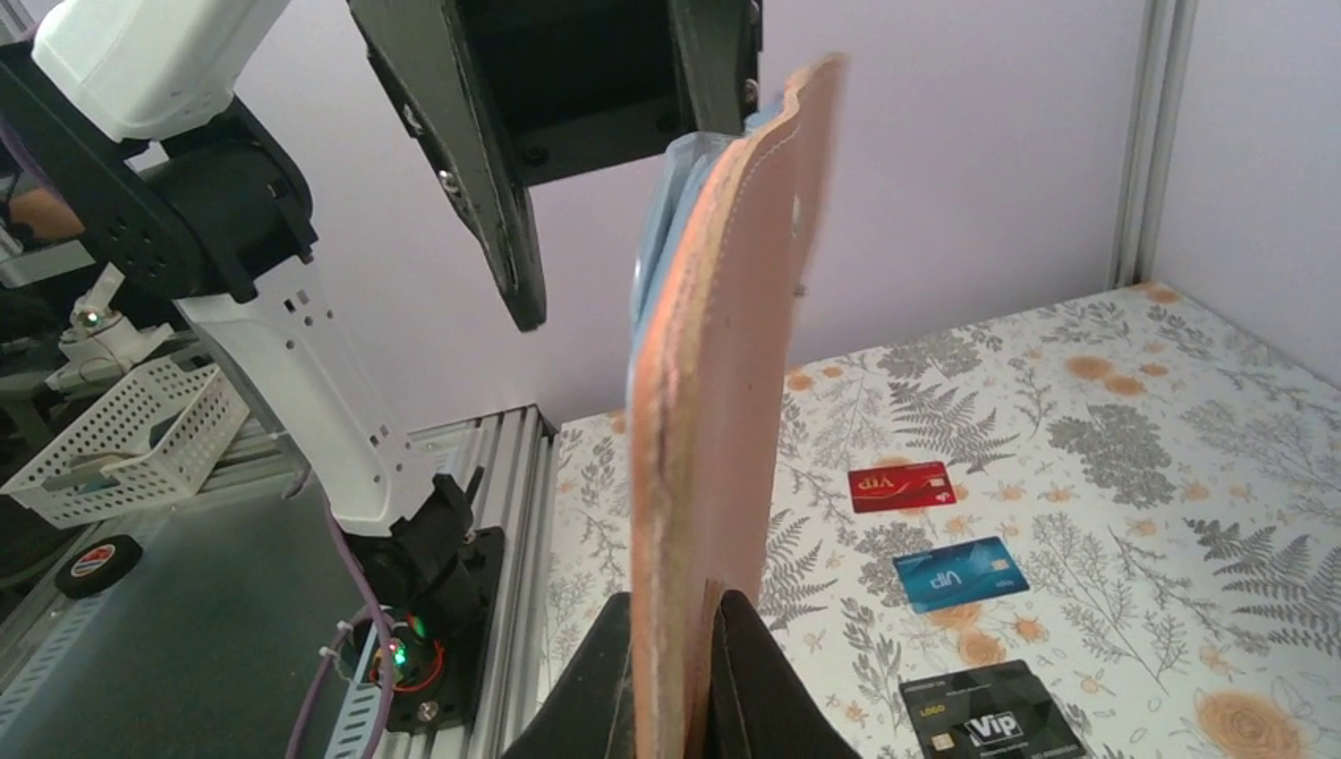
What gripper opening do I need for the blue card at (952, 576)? 4.7 centimetres
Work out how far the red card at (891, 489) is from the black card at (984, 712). 20.8 centimetres
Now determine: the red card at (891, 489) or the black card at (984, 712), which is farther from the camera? the red card
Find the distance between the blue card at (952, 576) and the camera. 51.6 centimetres
